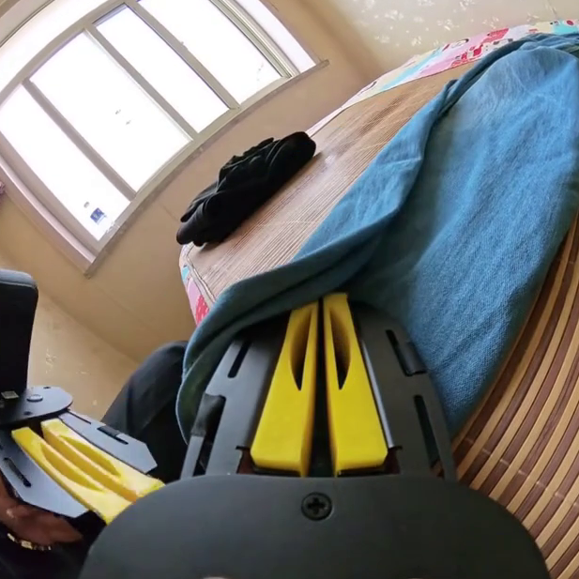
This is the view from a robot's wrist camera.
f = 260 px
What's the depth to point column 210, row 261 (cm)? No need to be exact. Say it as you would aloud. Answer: forty-three centimetres
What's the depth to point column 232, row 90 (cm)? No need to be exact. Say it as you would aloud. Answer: one hundred sixteen centimetres
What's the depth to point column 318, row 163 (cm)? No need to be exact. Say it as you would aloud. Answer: forty-three centimetres
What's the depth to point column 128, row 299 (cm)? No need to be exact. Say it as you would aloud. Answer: one hundred eight centimetres
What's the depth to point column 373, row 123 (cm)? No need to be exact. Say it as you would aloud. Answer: forty-one centimetres
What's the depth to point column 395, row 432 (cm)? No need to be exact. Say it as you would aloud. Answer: six centimetres
